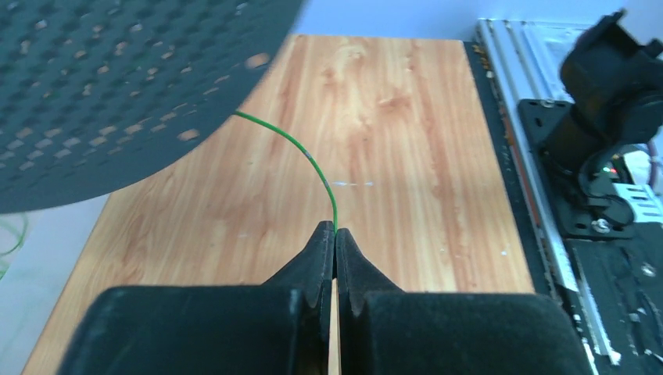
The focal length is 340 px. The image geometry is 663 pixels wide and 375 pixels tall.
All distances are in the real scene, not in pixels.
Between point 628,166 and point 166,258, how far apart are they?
508 millimetres

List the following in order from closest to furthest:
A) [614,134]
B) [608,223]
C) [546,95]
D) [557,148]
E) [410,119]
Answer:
[614,134] < [608,223] < [557,148] < [410,119] < [546,95]

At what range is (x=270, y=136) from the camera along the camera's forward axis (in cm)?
40.5

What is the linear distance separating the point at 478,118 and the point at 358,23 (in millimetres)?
289

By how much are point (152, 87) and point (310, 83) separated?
1.316 feet

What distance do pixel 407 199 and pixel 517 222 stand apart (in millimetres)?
114

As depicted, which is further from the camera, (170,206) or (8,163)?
(170,206)

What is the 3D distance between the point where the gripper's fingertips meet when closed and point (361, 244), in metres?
0.179

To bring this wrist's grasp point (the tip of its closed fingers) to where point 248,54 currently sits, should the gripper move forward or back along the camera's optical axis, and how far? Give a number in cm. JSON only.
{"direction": "back", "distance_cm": 6.6}

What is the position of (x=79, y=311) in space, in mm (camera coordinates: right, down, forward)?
(-220, 103, 284)

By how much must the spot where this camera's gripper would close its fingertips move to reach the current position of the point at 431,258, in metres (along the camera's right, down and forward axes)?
(0.089, 0.045, 0.167)

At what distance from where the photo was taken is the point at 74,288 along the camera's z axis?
0.295m

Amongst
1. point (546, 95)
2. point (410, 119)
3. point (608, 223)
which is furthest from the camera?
point (546, 95)

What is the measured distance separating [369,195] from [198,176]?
187 millimetres

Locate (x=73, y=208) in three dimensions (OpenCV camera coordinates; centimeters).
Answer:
(-23.9, 1.6, 30.2)

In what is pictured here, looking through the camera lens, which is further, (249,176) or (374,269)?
(249,176)

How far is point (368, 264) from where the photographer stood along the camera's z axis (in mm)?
100

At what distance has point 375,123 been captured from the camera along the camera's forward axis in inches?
16.53

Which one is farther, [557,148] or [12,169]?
[557,148]

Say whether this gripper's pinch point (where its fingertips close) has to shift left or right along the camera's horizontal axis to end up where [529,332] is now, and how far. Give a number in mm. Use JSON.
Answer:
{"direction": "right", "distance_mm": 19}

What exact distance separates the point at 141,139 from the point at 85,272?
292 millimetres

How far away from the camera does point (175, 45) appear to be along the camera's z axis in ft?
0.256

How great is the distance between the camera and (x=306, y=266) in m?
0.096

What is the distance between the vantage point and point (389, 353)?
0.031m

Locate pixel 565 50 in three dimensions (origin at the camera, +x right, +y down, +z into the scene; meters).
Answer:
(0.353, -0.218, 0.516)

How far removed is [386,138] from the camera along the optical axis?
404 mm

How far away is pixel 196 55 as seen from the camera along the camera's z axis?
0.264 feet
